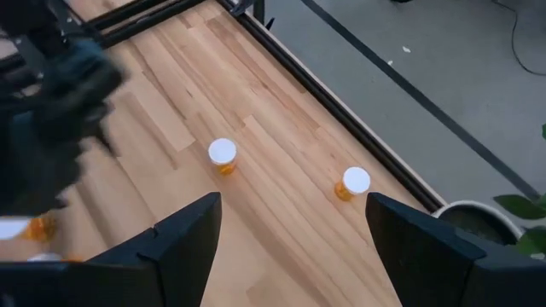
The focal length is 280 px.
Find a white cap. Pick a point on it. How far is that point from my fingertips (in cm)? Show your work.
Where the fingertips would meet: pixel (298, 202), depth ≈ 10.9 cm
White cap: pixel (355, 176), depth ≈ 45.4 cm
Forward = object depth − fingertip depth = 45.4 − 10.9 = 34.5 cm
Right of the fingertips ≈ 12.7 cm
Down from the fingertips ≈ 1.6 cm
Distance = √(forward² + right² + down²) = √(34.5² + 12.7² + 1.6²) = 36.8 cm
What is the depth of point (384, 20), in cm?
190.0
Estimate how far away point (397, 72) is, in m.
1.725
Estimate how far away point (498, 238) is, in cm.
37.0
